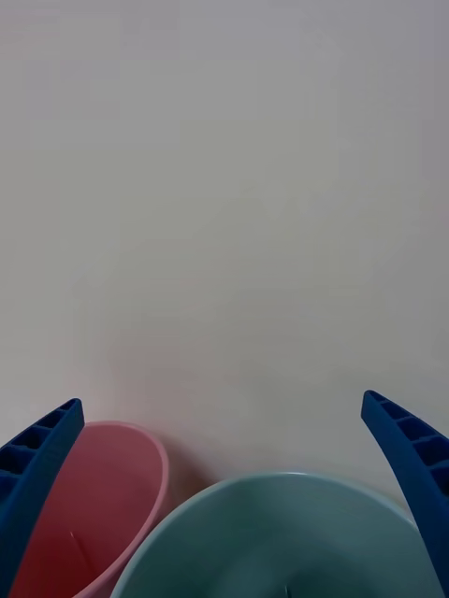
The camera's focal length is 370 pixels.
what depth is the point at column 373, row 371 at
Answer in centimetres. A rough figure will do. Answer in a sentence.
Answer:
Relative to the camera, the point at column 373, row 371 sits at a depth of 21cm.
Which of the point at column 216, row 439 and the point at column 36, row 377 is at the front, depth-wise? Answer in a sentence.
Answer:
Looking at the point at column 216, row 439 and the point at column 36, row 377, what sits nearer the lens is the point at column 216, row 439.
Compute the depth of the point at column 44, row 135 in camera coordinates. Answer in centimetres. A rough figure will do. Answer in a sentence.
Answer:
The z-distance from the camera to the point at column 44, row 135 is 27cm.
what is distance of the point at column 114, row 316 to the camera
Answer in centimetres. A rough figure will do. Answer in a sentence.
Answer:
Relative to the camera, the point at column 114, row 316 sits at a depth of 30cm.
